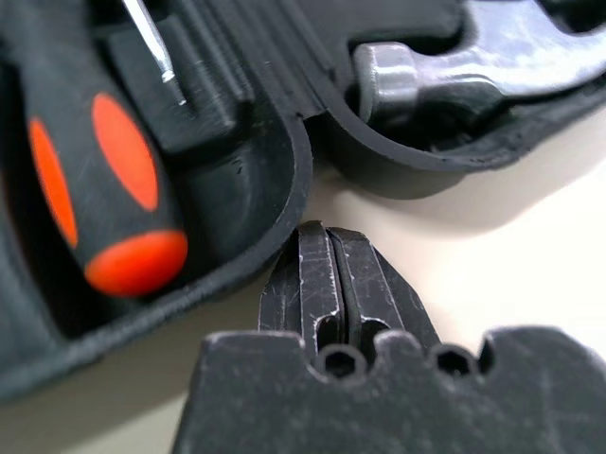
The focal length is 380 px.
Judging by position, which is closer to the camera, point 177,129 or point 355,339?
point 355,339

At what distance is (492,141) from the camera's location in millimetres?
108

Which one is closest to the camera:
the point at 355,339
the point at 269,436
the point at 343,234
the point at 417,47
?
the point at 269,436

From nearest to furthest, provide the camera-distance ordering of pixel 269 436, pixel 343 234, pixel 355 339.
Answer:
pixel 269 436 → pixel 355 339 → pixel 343 234

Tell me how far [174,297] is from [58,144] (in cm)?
4.5

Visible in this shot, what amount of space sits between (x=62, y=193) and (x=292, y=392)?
69 millimetres

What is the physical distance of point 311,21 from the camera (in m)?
0.11

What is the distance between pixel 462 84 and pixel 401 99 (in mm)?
20

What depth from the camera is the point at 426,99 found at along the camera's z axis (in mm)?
108

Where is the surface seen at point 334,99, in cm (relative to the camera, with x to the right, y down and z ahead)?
(0.9, -3.4, 10.1)

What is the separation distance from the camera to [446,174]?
10.2cm

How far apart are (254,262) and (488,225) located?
82 millimetres

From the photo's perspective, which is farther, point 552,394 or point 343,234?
point 343,234

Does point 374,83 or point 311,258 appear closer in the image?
point 311,258

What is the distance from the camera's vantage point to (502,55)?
11.3 centimetres

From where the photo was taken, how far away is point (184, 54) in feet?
0.35

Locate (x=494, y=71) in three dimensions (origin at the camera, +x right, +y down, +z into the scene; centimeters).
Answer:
(5.8, -4.6, 11.1)

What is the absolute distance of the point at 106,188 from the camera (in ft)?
0.28

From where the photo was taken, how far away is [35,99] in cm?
8.6

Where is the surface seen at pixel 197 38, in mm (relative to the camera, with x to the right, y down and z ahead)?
(-30, -54, 107)

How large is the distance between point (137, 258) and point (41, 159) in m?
0.03

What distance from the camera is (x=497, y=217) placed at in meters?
0.12
